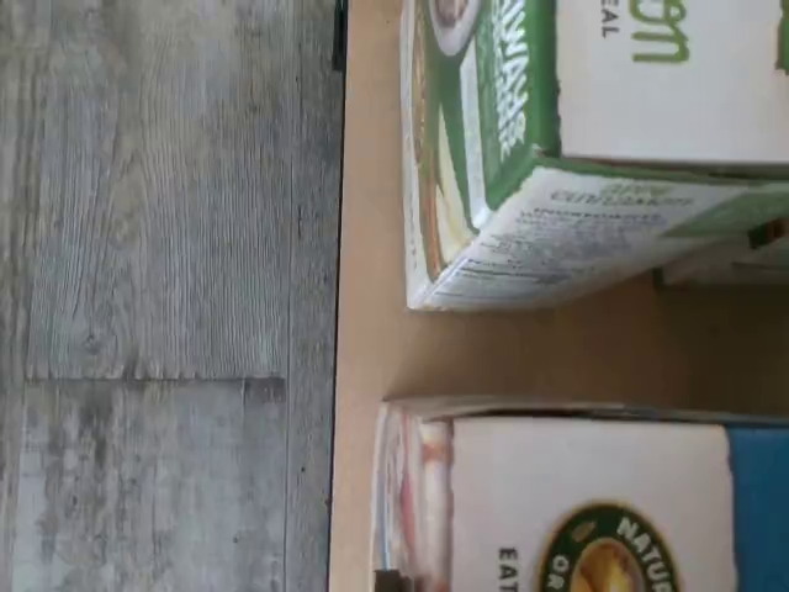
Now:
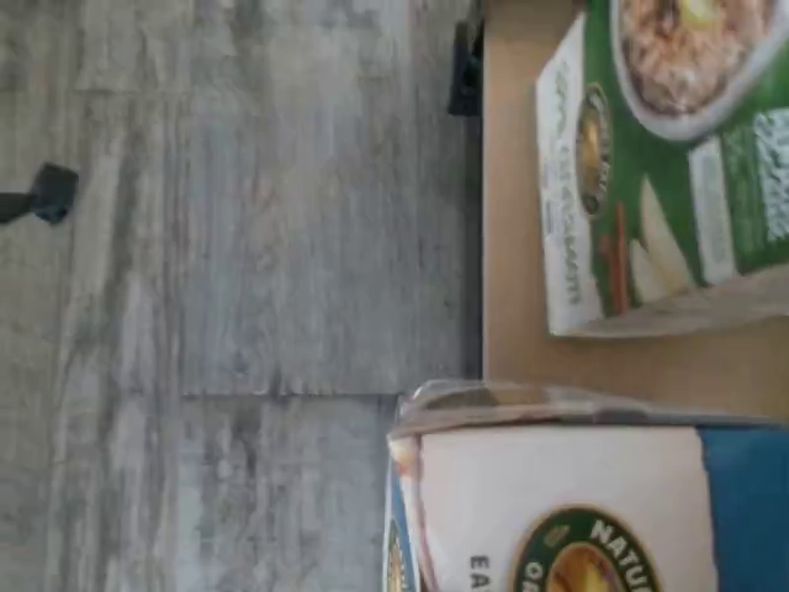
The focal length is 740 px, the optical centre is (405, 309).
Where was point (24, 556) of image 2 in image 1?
out of view
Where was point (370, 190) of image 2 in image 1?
[245, 153]
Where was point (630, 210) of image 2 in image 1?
[435, 151]
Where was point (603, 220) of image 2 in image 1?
[423, 167]
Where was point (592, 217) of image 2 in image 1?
[418, 167]
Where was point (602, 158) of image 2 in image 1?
[421, 95]
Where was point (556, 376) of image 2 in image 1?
[417, 356]
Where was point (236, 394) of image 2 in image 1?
[86, 376]
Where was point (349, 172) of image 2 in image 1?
[222, 133]
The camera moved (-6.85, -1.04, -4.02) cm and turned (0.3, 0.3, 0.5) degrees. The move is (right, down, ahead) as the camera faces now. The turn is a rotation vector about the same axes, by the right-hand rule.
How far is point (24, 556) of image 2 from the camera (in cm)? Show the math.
In image 1: out of view, so can't triangulate
Estimated depth ≈ 40.2 cm
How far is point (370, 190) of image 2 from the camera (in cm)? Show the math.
In image 1: (245, 153)
Lens distortion: small
With the camera's turn undone = (245, 153) rotated by (-0.3, -0.3, -0.5) degrees = (240, 158)
Parallax in x = 240 − 370 = -130 px
Pixels from centre = 240 − 405 = -165 px
Depth = (focal length × move right − pixels from centre × move ahead) ÷ parallax = (740 × (-6.85) − (-165) × (-4.02)) ÷ (-130) = (-5069 − 663.3) ÷ (-130) = -5732.3 ÷ (-130) = 44.1 cm
